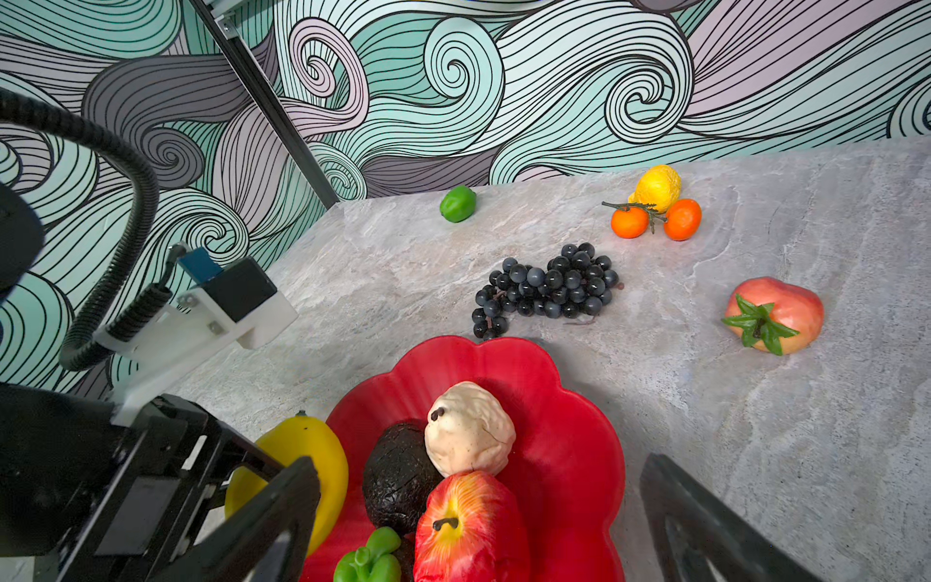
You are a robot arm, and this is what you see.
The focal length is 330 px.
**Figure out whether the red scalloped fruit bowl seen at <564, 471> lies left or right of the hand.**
Right, I think.

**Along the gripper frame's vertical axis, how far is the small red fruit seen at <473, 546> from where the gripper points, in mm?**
Move the gripper 115mm down.

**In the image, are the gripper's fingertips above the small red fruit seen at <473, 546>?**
Yep.

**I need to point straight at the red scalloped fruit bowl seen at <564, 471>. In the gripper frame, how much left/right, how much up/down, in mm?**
You'd move 65mm to the right and 133mm down.

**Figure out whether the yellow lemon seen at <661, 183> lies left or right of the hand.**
Right, I think.

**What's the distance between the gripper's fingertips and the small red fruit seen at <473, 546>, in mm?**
About 122mm straight-line.

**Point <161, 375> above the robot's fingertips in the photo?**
Yep.

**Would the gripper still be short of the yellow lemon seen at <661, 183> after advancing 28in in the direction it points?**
Nope.

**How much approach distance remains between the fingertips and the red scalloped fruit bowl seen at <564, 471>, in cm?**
Estimated 9.7cm.

